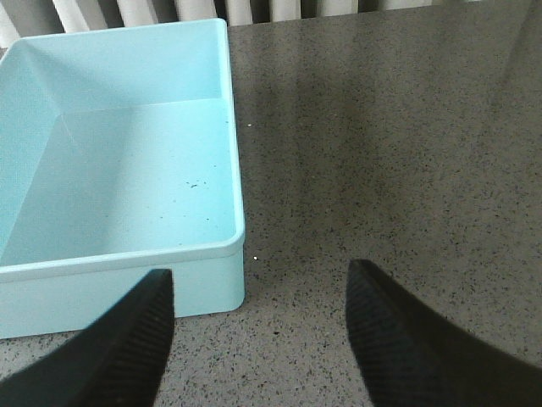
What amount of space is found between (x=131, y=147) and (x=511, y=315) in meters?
0.41

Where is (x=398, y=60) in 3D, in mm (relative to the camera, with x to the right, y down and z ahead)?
(177, -173, 584)

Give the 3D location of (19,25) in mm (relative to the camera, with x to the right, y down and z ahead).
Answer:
(-391, -247, 647)

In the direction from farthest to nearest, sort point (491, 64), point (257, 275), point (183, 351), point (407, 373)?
point (491, 64), point (257, 275), point (183, 351), point (407, 373)

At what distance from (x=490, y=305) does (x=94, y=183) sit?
38.9 centimetres

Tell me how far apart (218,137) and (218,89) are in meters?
0.08

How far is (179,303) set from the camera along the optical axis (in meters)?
0.31

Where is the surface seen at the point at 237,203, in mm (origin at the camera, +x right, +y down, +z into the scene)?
(-22, 12, 265)

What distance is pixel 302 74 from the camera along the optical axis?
574 mm

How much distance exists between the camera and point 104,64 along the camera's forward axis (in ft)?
1.62

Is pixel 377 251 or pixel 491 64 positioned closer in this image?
pixel 377 251

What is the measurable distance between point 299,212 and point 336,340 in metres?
0.13

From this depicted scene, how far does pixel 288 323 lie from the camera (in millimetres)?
328

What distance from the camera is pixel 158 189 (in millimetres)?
431

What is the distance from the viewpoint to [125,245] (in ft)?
1.26

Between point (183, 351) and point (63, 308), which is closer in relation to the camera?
point (63, 308)

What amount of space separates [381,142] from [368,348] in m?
0.39

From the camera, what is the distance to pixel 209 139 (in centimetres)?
48.2

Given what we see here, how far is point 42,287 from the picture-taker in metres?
0.27

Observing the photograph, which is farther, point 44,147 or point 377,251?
point 44,147

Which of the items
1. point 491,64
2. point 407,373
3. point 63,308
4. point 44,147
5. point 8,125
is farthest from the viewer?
point 491,64

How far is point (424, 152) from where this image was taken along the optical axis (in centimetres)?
45.4

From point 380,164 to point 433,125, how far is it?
93mm
